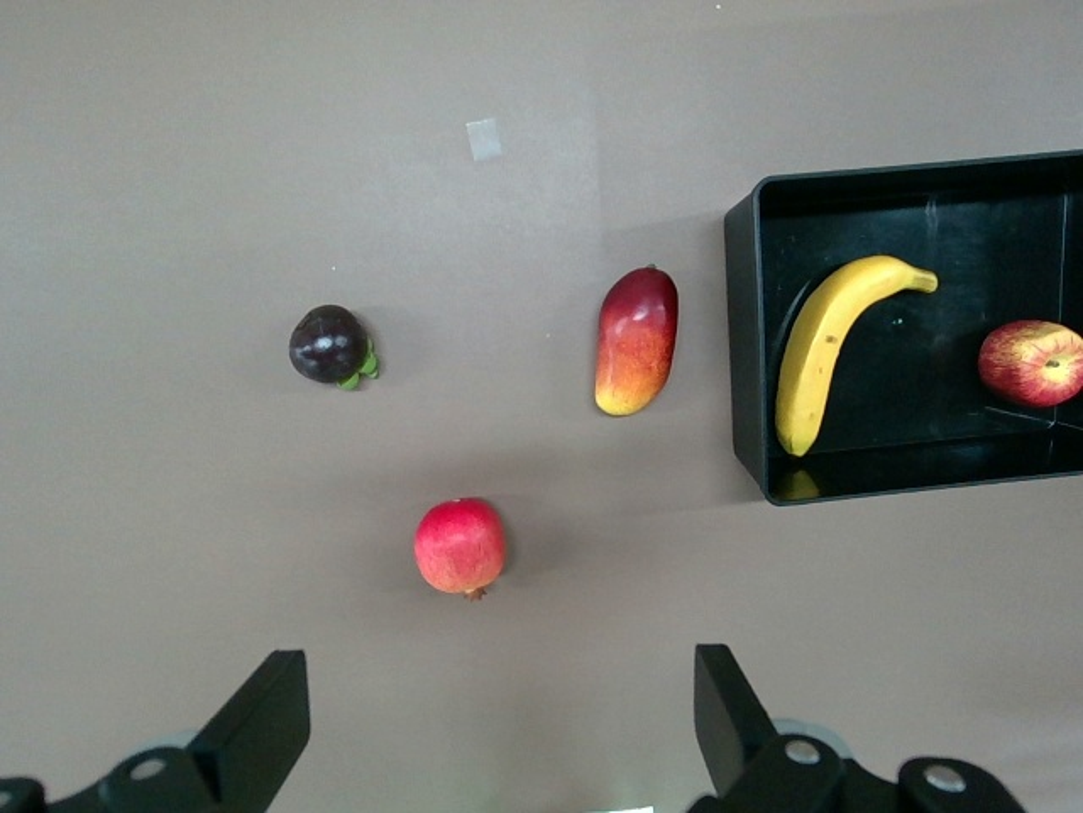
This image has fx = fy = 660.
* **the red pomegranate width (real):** 8 centimeters.
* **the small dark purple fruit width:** 6 centimeters.
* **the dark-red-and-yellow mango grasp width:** 6 centimeters.
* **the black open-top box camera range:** 51 centimeters.
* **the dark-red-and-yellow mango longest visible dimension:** 12 centimeters.
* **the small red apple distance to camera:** 52 centimeters.
